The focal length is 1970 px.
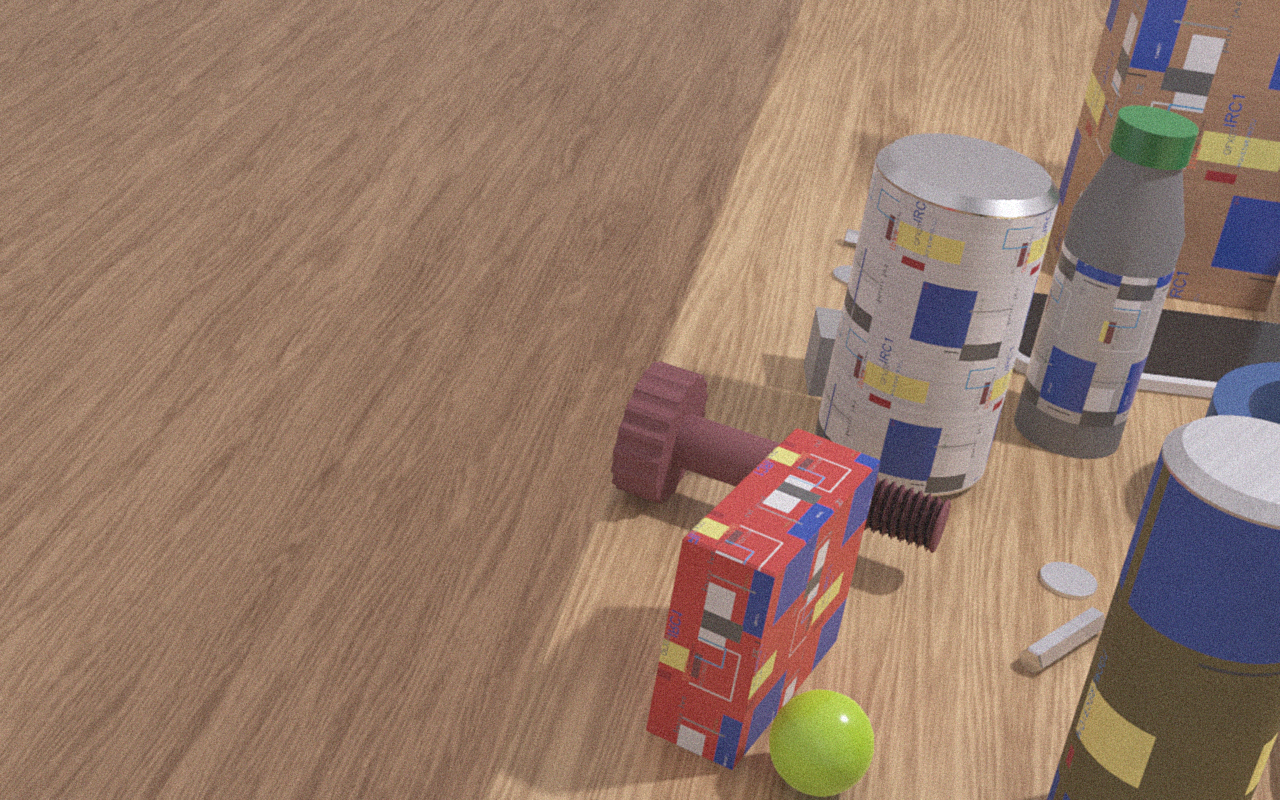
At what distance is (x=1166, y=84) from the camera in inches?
34.46

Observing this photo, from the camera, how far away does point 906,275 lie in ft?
2.262

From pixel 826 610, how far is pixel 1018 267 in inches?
5.97

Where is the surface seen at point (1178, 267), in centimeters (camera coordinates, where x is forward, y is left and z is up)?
(91.9, -25.1, 6.2)

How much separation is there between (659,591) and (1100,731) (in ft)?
0.547

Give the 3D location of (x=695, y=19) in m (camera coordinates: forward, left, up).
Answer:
(3.198, -0.090, 0.617)

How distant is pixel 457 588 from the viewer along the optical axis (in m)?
1.737

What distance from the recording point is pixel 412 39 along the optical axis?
115.00 inches

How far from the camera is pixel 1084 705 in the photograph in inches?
21.78

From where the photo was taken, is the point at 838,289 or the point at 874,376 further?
the point at 838,289

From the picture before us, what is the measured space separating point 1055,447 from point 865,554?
124mm

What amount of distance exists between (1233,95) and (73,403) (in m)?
1.318

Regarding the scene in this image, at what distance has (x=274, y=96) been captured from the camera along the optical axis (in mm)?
2651

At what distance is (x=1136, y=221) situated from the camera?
731 millimetres

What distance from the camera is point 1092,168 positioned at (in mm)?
909

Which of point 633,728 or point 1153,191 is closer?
point 633,728

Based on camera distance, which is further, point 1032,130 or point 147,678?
point 147,678
